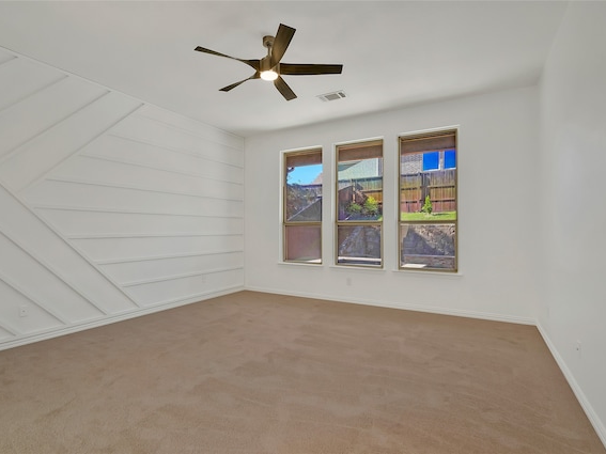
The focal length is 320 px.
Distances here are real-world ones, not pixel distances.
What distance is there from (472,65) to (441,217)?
1.91m

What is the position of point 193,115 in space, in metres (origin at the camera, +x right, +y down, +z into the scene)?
(-1.66, -1.69, 4.87)

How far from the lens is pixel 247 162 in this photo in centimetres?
606

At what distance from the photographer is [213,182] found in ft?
17.8

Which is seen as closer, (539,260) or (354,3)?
(354,3)

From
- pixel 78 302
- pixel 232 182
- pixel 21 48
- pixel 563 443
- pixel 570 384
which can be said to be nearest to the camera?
pixel 563 443

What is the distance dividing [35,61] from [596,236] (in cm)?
496

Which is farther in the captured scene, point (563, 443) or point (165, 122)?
point (165, 122)

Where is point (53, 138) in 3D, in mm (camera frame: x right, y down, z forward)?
(-2680, -954, 3399)

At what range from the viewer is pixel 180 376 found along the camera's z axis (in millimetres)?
2525

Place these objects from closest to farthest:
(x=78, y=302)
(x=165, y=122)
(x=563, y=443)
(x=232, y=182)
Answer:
1. (x=563, y=443)
2. (x=78, y=302)
3. (x=165, y=122)
4. (x=232, y=182)

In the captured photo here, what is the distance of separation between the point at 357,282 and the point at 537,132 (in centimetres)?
299

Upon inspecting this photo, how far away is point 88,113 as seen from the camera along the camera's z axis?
3.68 metres

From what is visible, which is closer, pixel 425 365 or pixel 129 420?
pixel 129 420

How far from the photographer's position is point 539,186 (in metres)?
3.79

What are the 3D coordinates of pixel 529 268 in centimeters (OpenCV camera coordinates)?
(274, 51, 398)

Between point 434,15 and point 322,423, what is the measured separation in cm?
311

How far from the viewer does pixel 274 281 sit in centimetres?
578

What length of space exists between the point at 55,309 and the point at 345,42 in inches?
159

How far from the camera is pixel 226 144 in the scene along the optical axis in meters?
5.68

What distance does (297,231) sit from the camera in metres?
5.73

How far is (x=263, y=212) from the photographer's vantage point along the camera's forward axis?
5905mm

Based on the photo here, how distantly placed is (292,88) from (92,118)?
7.84 feet
